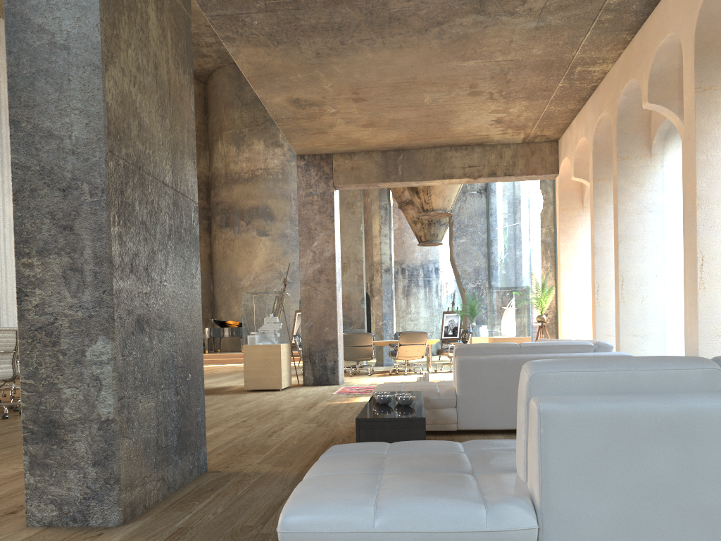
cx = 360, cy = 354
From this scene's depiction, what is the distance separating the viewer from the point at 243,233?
24.1 meters

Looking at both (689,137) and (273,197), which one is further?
(273,197)

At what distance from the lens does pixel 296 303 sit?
79.7 feet

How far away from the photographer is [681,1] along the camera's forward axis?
532 centimetres

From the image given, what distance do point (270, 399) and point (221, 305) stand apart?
17.5 metres

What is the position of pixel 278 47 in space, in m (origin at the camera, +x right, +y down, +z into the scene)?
(-0.86, -3.21, 6.48)

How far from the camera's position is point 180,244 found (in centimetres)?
347

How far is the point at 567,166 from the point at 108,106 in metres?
8.58

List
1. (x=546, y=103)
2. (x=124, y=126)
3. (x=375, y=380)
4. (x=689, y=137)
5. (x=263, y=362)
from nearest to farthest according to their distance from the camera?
(x=124, y=126) → (x=689, y=137) → (x=546, y=103) → (x=263, y=362) → (x=375, y=380)

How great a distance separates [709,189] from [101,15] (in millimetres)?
4716

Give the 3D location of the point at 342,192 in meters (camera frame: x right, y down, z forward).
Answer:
(-0.50, -4.49, 17.21)

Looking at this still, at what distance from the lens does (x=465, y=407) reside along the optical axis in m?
4.87

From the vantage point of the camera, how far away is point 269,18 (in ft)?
19.3

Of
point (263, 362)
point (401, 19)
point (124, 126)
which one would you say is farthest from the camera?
point (263, 362)

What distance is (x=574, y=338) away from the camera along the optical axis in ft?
33.0

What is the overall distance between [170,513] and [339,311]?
7823 millimetres

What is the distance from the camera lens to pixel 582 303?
10015mm

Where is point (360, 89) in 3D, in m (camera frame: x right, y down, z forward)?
(0.00, -3.26, 7.64)

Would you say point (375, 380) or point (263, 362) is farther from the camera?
point (375, 380)

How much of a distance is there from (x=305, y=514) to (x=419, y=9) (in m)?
5.58

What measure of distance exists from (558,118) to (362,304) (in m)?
9.06

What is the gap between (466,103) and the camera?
8187 mm
